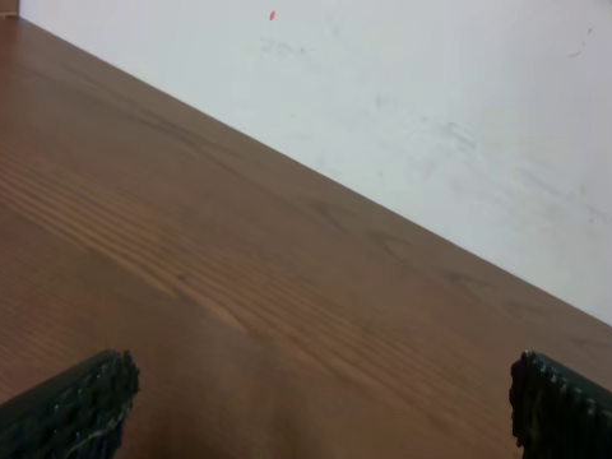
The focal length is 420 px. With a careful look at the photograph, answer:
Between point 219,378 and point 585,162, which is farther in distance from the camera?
point 585,162

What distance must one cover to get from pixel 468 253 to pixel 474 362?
245 millimetres

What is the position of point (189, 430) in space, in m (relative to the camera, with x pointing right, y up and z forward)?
(-0.068, -0.118, 0.245)

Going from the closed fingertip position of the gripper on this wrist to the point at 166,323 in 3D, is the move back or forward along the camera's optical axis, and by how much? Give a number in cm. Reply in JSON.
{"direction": "forward", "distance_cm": 20.3}

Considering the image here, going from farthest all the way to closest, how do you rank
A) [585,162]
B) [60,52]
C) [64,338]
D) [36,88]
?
1. [60,52]
2. [585,162]
3. [36,88]
4. [64,338]

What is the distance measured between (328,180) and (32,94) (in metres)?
0.373

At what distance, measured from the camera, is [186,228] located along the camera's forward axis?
39.1 centimetres

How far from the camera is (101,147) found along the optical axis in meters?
0.440

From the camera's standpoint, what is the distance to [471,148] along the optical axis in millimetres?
556

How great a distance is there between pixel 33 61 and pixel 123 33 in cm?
12.6

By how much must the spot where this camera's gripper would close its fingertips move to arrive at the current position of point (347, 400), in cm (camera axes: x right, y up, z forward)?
(2.8, -9.5, 21.4)

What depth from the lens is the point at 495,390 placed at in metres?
0.387

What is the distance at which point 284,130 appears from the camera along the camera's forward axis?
0.604 meters

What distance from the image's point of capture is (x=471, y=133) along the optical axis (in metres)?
0.548

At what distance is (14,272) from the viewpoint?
282mm

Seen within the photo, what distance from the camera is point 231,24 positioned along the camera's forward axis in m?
0.559

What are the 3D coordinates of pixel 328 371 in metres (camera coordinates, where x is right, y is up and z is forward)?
(0.018, -0.111, 0.324)

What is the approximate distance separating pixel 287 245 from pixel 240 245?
54 mm

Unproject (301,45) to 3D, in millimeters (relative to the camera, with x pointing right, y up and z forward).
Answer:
(-5, 245, 550)

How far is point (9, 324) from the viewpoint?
0.252m

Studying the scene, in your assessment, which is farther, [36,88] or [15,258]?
[36,88]

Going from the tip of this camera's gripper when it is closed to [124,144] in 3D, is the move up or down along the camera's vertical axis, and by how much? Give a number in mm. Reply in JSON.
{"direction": "up", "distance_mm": 127}

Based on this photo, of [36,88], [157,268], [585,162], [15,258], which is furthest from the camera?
[585,162]

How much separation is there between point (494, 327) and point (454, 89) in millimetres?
303

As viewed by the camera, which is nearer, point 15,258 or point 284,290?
point 15,258

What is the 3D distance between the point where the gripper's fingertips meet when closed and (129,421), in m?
0.189

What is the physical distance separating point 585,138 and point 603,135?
0.021m
